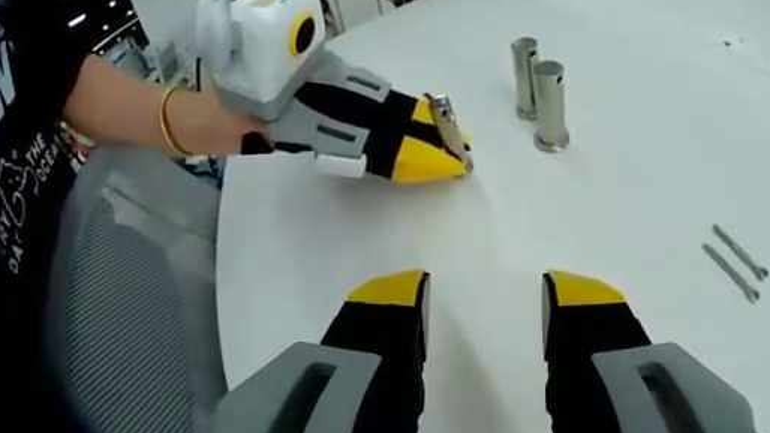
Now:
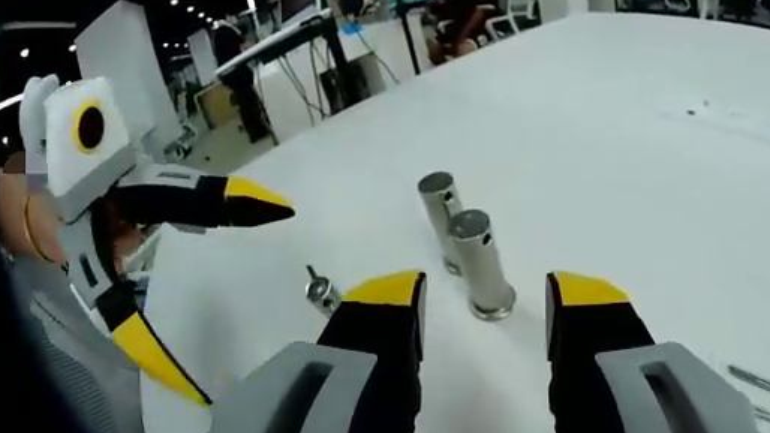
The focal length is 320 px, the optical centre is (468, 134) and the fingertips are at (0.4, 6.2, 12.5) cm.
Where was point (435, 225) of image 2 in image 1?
[517, 74]
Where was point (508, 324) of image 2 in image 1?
[561, 157]
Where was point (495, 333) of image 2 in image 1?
[550, 162]
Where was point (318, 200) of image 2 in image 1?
[406, 69]
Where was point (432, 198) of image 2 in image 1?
[520, 53]
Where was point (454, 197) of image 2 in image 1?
[536, 56]
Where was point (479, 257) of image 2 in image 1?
[550, 96]
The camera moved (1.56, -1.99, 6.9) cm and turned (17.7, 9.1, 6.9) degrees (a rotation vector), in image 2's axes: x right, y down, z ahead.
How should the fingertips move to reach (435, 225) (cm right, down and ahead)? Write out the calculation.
In image 1: (517, 74)
Lens distortion: small
Corrected for the turn = (517, 74) rotated by (-17.7, -9.1, -6.9) degrees = (464, 172)
Parallax in y = 172 - 225 = -53 px
Pixels from centre = 172 - 134 = 38 px
Depth = (focal length * move down - pixels from centre * move ahead) / parallax = (320 * (-1.99) - 38 * 6.9) / (-53) = (-636.8 - 262.2) / (-53) = -899 / (-53) = 17.0 cm
Right of the camera ≈ -1.8 cm
Down from the camera ≈ 5.0 cm
Offset = (right, down, depth) - fingertips = (-1.8, 5.0, 17.0) - (0.4, 6.2, 12.5) = (-2.2, -1.2, 4.5) cm
Between the fingers? no
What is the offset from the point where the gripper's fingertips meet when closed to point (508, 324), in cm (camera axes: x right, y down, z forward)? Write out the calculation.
In image 1: (561, 157)
Lens distortion: too large to triangulate
Depth by eye ≈ 14.4 cm
Right of the camera ≈ 2.1 cm
Down from the camera ≈ 9.9 cm
Offset = (right, down, depth) - fingertips = (2.1, 9.9, 14.4) - (0.4, 6.2, 12.5) = (1.7, 3.7, 1.9) cm
Between the fingers? no
